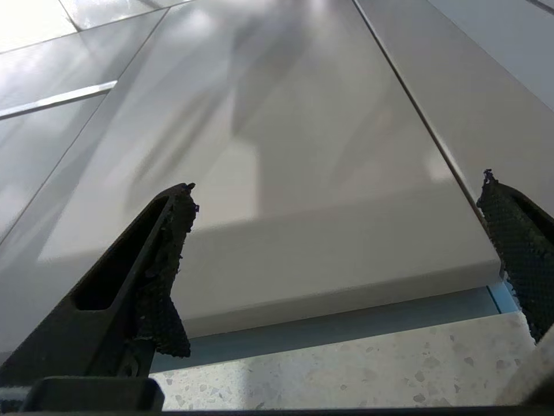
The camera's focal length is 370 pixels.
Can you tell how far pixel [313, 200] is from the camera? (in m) 0.220 metres
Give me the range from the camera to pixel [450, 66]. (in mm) 296 millimetres
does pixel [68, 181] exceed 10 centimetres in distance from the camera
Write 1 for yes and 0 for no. 1
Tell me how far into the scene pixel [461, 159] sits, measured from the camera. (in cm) 21.4 centimetres
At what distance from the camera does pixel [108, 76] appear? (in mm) 468 millimetres
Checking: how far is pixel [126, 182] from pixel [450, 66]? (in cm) 27.1 centimetres
